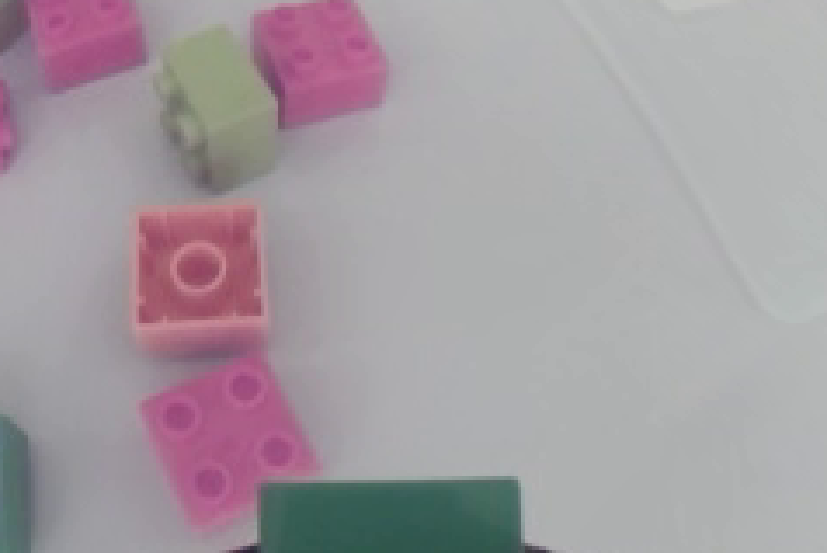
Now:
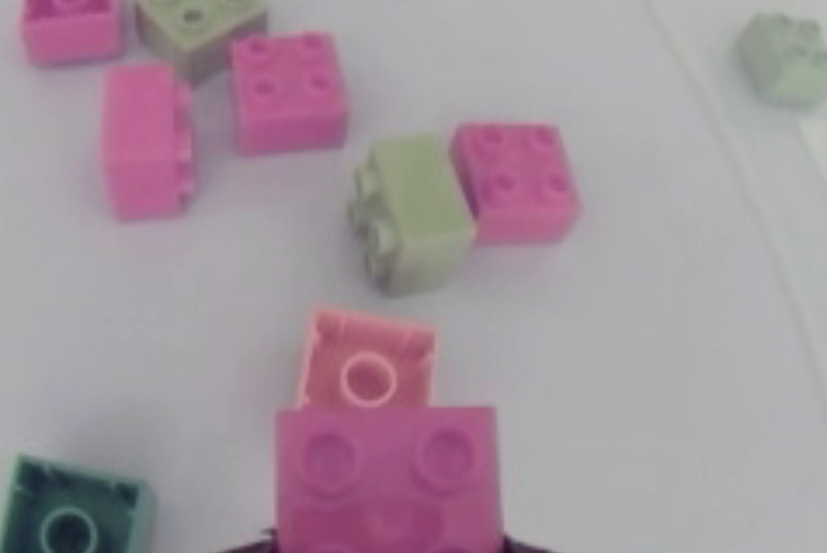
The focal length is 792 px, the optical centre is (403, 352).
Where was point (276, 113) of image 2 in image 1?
[72, 46]
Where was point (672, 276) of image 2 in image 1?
[502, 111]
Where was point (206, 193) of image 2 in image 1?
[27, 141]
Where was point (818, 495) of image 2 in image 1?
[706, 295]
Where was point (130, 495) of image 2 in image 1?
out of view
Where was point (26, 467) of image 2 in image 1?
out of view
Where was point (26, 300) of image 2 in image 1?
out of view
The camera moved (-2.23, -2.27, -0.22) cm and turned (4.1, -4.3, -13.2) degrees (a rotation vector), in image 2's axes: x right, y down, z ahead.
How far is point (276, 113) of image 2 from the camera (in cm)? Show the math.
Same point in image 1: (72, 46)
Lens distortion: too large to triangulate
Estimated depth ≈ 21.4 cm
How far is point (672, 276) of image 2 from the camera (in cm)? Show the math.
Same point in image 1: (502, 111)
Lens distortion: too large to triangulate
Estimated depth ≈ 23.8 cm
